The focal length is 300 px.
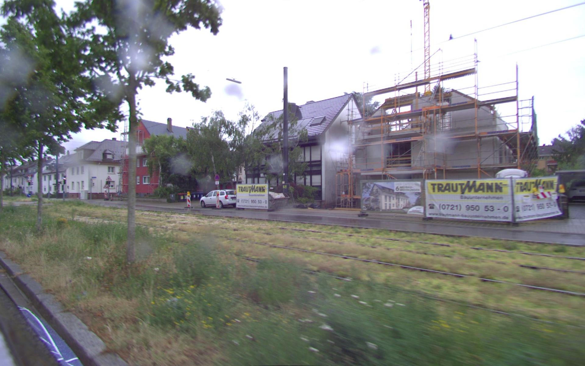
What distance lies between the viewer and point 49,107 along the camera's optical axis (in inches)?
333

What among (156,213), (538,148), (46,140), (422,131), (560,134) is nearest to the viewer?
(46,140)

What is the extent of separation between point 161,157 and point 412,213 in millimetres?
32507

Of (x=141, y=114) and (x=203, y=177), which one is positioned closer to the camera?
(x=141, y=114)

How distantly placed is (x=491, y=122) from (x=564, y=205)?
323 inches

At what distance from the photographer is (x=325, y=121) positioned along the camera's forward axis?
30.2m

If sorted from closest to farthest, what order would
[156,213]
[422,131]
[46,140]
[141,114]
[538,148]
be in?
1. [141,114]
2. [46,140]
3. [156,213]
4. [422,131]
5. [538,148]

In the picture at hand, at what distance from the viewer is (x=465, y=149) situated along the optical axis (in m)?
21.3

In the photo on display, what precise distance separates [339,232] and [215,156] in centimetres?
2535

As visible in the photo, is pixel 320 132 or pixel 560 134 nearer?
pixel 320 132

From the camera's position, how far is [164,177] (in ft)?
130

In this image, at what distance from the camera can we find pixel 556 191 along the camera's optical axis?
13644mm

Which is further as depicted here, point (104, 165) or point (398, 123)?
point (104, 165)

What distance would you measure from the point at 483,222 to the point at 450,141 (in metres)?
9.95

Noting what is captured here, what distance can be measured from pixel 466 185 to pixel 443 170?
368 inches

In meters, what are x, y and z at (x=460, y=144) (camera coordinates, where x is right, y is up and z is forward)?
(12.18, 2.60, 21.50)

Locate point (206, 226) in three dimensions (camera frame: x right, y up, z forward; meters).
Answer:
(-3.32, -1.74, 12.39)

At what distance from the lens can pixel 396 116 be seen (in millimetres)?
22752

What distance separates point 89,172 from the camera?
55743 millimetres

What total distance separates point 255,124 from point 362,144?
1282 cm

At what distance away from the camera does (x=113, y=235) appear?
8.87 meters

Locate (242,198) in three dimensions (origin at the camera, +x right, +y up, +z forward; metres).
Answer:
(-3.41, -1.19, 23.02)

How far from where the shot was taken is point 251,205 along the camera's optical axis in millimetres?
22458
